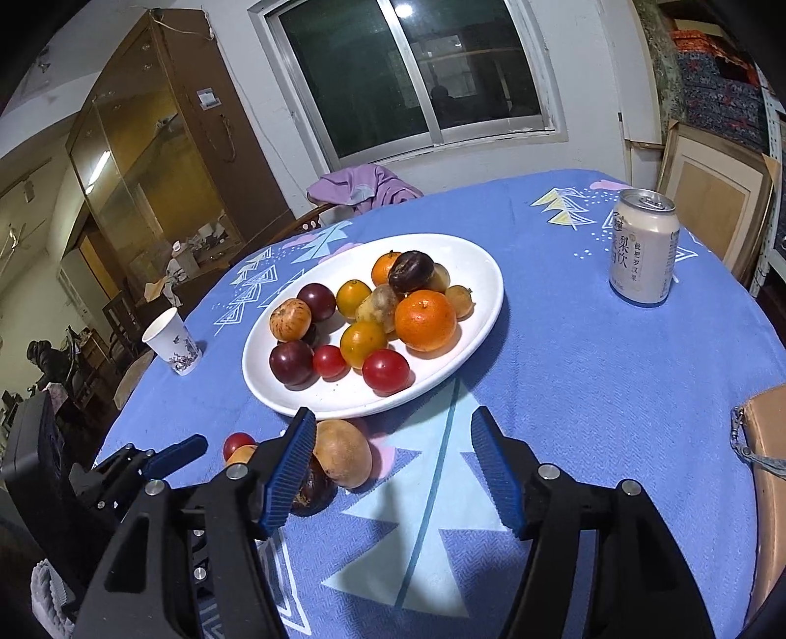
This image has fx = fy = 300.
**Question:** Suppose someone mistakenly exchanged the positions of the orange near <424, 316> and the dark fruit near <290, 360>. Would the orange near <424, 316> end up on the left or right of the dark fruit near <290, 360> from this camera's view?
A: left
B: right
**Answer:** A

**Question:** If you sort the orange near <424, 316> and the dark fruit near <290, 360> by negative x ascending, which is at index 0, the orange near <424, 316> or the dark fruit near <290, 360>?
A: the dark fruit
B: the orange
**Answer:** B

